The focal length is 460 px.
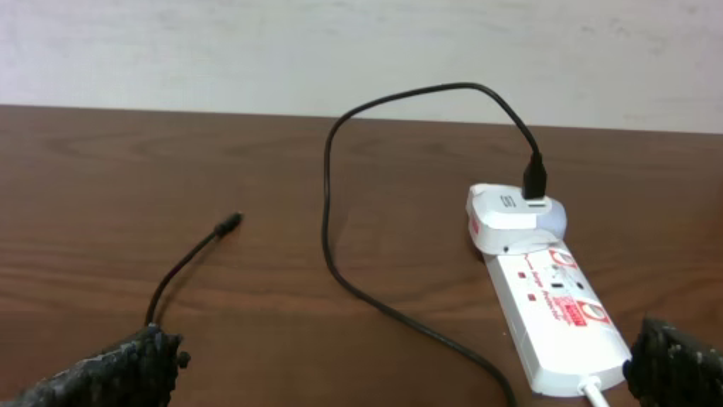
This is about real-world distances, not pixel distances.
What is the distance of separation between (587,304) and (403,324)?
0.406 ft

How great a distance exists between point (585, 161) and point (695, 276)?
0.20m

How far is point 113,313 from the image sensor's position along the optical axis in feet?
1.05

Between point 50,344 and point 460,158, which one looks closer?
point 50,344

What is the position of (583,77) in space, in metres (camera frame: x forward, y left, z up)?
(0.572, -0.288, 0.164)

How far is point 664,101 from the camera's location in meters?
0.59

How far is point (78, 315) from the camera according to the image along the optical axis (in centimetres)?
31.8

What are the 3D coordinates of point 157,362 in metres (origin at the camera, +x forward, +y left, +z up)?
(0.093, 0.040, -0.031)

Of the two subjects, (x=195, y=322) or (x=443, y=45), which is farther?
(x=443, y=45)

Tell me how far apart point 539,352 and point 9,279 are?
37.3cm

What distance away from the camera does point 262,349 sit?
0.29 meters

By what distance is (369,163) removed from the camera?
50.6cm

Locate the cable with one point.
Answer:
[362, 293]

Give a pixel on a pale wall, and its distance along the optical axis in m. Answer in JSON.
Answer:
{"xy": [367, 20], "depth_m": 0.543}

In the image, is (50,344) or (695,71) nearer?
(50,344)

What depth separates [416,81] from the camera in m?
0.58

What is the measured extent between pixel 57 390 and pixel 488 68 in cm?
57.4

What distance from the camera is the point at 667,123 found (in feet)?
1.98

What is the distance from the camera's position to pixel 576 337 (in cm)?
27.3
